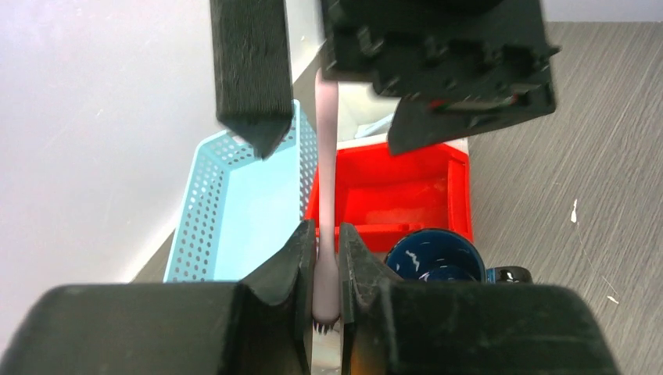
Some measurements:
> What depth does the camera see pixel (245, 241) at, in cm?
53.3 cm
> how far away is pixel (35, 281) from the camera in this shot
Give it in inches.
21.0 in
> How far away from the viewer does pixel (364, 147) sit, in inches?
16.4 in
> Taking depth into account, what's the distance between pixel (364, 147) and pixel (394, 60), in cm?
32.2 cm
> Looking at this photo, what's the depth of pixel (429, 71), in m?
0.100 m
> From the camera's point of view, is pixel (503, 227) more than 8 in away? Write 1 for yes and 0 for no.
1
